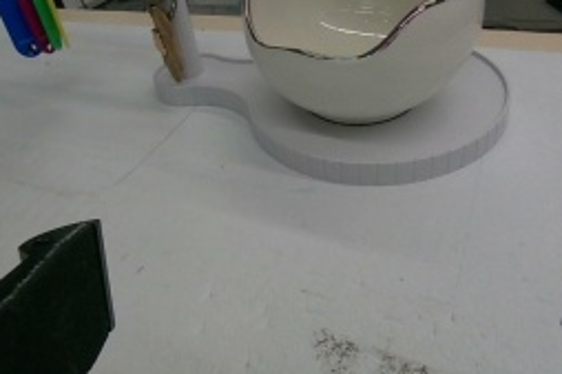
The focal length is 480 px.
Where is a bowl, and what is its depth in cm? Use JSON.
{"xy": [361, 21], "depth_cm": 31.7}
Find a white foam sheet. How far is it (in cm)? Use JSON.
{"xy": [339, 348], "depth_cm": 19.7}
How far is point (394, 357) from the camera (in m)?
0.192
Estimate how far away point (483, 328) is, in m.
0.197
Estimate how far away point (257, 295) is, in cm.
22.2
